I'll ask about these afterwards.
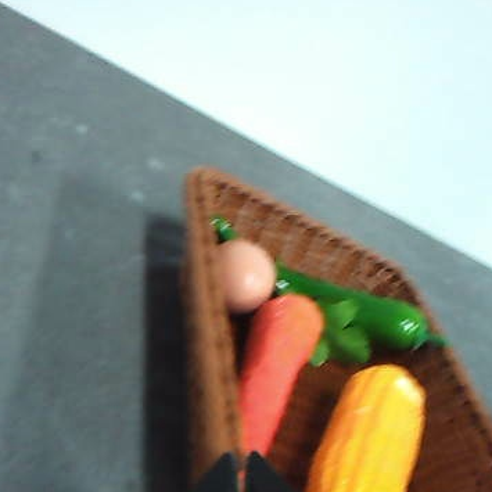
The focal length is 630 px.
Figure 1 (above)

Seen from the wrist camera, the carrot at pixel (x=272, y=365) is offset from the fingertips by 14 mm right.
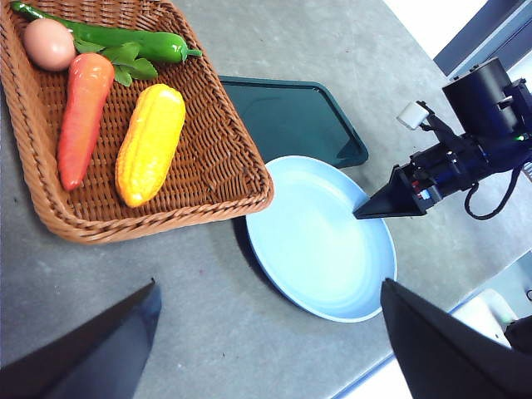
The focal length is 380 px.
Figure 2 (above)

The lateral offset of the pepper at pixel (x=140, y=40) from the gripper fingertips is 140 mm left.
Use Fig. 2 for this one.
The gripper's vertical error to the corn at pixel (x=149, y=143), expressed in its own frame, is 2 mm up.
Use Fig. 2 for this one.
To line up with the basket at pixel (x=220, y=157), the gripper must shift left.
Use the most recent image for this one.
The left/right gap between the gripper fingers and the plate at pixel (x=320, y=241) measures 56 mm right.
